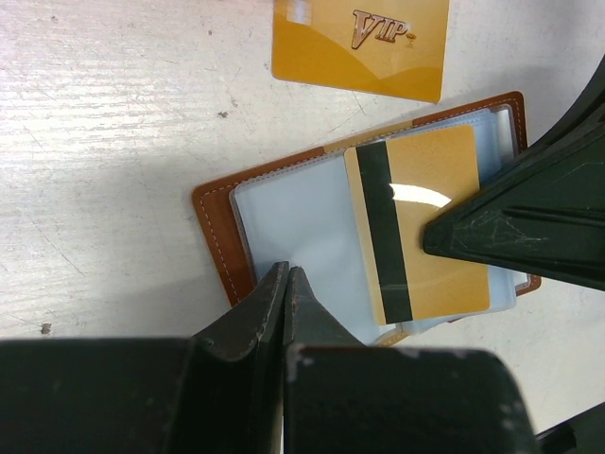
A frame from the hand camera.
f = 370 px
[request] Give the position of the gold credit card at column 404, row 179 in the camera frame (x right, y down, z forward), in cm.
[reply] (4.5, -2.3, 16.2)
